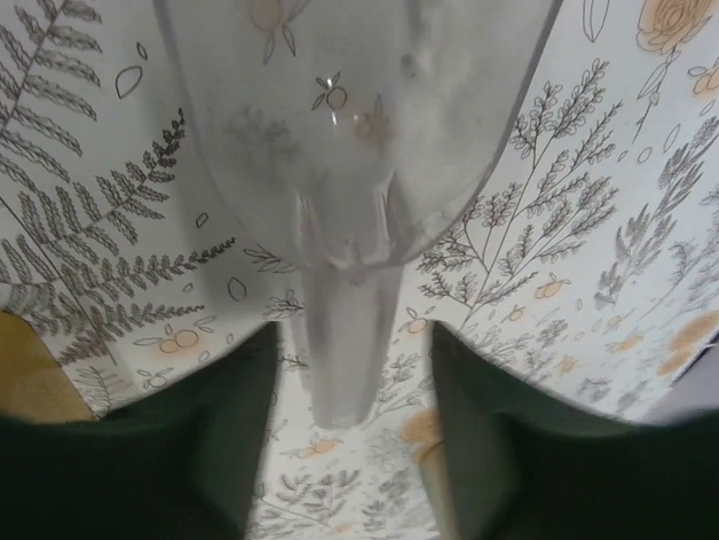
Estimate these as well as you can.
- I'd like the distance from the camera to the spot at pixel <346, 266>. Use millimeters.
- Depth: 157 millimetres.
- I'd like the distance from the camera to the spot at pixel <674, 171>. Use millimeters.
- Depth: 184 millimetres.
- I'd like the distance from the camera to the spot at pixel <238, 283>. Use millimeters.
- Depth: 146 millimetres.
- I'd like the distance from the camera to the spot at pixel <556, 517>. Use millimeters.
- Depth: 60 millimetres.
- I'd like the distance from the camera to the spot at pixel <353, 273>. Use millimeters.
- Depth: 160 millimetres.
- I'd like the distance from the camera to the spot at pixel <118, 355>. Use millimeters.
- Depth: 149 millimetres.
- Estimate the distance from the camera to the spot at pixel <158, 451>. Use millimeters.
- Depth: 61 millimetres.
